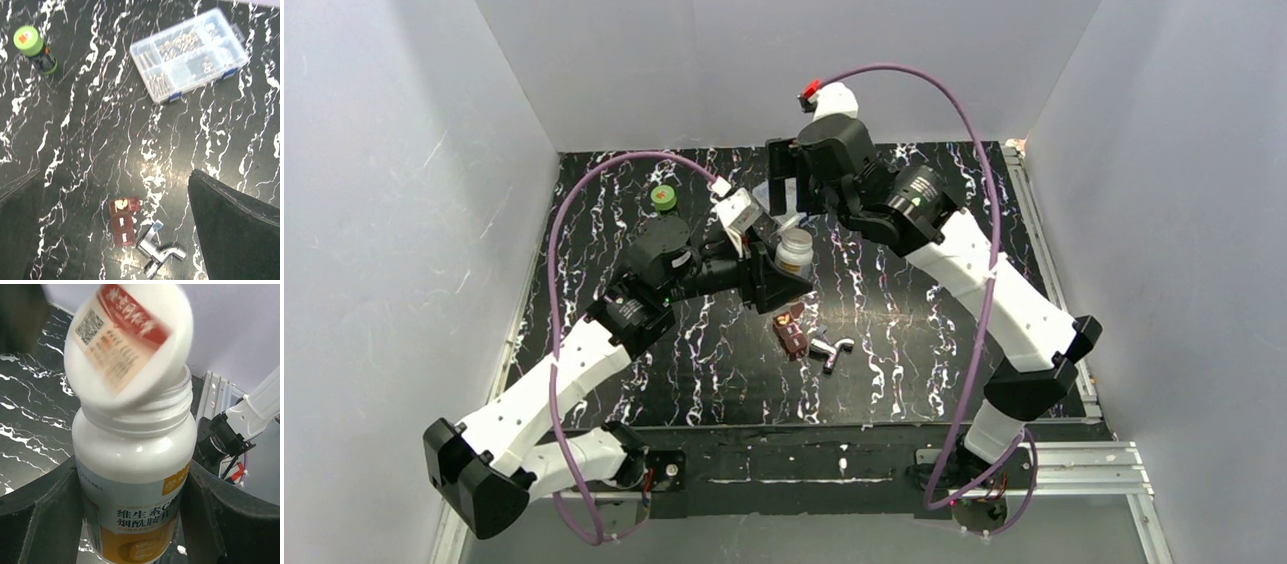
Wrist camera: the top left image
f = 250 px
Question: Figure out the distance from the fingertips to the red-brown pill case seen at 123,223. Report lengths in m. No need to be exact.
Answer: 0.35 m.

